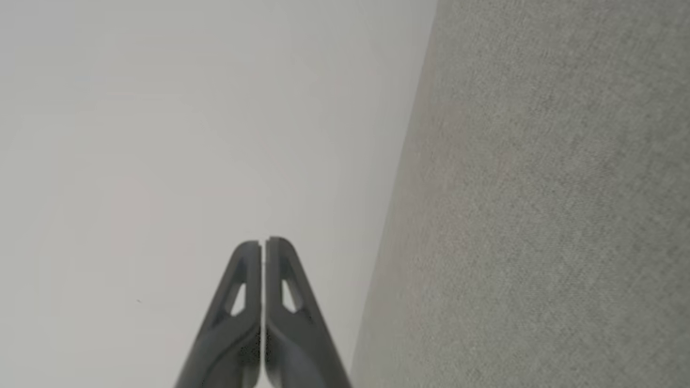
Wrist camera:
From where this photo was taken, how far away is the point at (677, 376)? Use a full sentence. The point at (677, 376) lies at roughly 16.5 centimeters from the camera.
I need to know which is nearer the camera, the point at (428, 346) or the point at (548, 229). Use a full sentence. Between the point at (428, 346) and the point at (548, 229), the one more in the foreground is the point at (548, 229).
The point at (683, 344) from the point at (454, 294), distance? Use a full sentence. Taking depth into account, the point at (683, 344) and the point at (454, 294) are 14.9 centimeters apart.
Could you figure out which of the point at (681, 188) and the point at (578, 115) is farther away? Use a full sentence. Of the point at (681, 188) and the point at (578, 115), the more remote from the camera is the point at (578, 115).
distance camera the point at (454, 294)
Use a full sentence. The camera is separated from the point at (454, 294) by 30.6 centimeters.
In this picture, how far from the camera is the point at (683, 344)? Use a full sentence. In this image, the depth of the point at (683, 344) is roughly 16.2 centimeters.
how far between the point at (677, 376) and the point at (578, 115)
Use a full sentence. distance from the point at (677, 376) to the point at (578, 115) is roughly 9.7 centimeters
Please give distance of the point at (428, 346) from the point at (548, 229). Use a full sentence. The straight-line distance between the point at (428, 346) and the point at (548, 229) is 15.5 centimeters.
